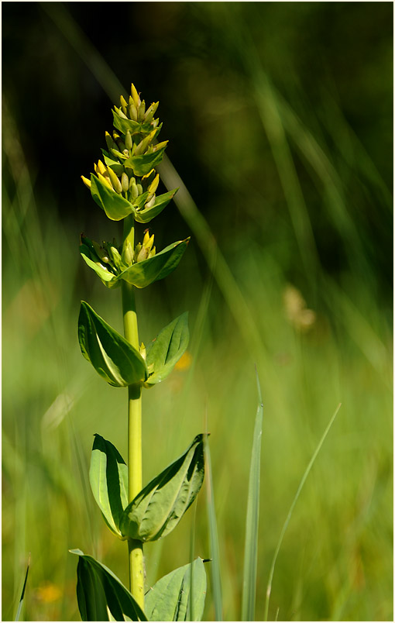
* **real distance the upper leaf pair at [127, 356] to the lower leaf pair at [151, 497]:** 19 cm.
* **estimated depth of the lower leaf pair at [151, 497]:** 112 cm.
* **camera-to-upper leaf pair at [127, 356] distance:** 113 cm.
